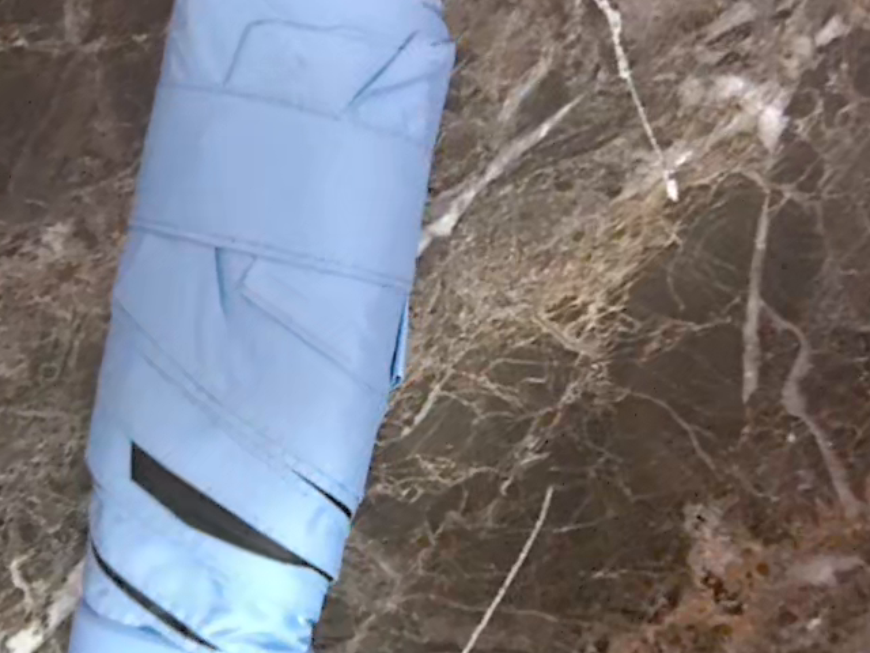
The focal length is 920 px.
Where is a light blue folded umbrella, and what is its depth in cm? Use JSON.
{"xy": [261, 340], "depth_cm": 18.2}
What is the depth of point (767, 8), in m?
0.21
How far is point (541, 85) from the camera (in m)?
0.22
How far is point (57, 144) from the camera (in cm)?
22.5
